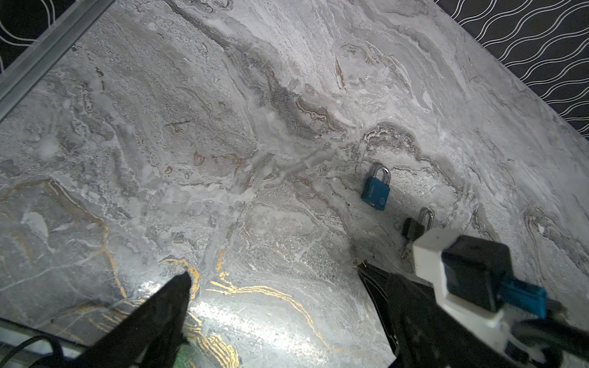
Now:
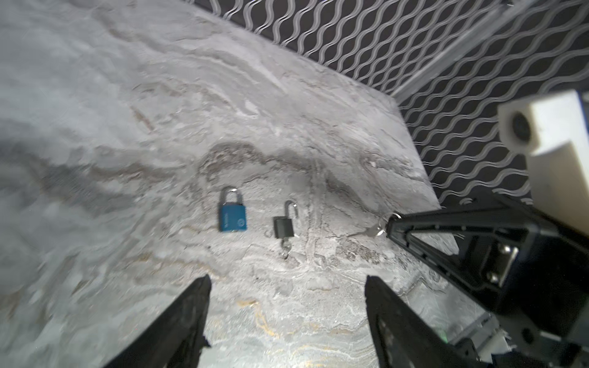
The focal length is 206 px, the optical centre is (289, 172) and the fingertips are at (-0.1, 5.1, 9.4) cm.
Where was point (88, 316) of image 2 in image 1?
[266, 199]
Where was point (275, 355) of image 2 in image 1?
[362, 329]
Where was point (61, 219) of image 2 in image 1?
[273, 125]
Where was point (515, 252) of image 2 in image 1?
out of view
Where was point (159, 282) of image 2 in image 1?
[309, 207]
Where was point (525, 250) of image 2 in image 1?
out of view
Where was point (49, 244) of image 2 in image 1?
[263, 138]
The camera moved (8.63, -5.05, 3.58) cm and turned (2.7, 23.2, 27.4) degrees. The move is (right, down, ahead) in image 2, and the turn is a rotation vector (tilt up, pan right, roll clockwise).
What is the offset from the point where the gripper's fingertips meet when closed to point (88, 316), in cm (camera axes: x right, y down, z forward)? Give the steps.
Same point in image 1: (266, 199)
Lens distortion: small
Corrected for the turn = (266, 199) rotated by (-2.7, -23.2, -27.4) degrees = (196, 243)
Parallax in x = 196 − 88 = 108 px
Pixels from centre = 196 − 289 = -93 px
Depth = (focal length × move right − pixels from centre × move ahead) / parallax = (206 × 8.63 − (-93) × 3.58) / 108 = (1777.78 − (-332.94)) / 108 = 2110.72 / 108 = 19.5 cm
Right of the camera ≈ -19.0 cm
Down from the camera ≈ 12.9 cm
From the fingertips = (right, down, depth) − fingertips = (-19.0, 12.9, 19.5) − (-0.1, 5.1, 9.4) = (-18.9, 7.8, 10.1) cm
Between the fingers? no
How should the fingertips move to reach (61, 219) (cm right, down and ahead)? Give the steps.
Same point in image 1: (273, 125)
Lens distortion: small
Corrected for the turn = (273, 125) rotated by (-2.7, -23.2, -27.4) degrees = (163, 165)
Parallax in x = 163 − 61 = 102 px
Pixels from centre = 163 − 289 = -126 px
Depth = (focal length × move right − pixels from centre × move ahead) / parallax = (206 × 8.63 − (-126) × 3.58) / 102 = (1777.78 − (-451.08)) / 102 = 2228.86 / 102 = 21.9 cm
Right of the camera ≈ -24.3 cm
Down from the camera ≈ 4.8 cm
From the fingertips = (right, down, depth) − fingertips = (-24.3, 4.8, 21.9) − (-0.1, 5.1, 9.4) = (-24.2, -0.3, 12.5) cm
Between the fingers? no
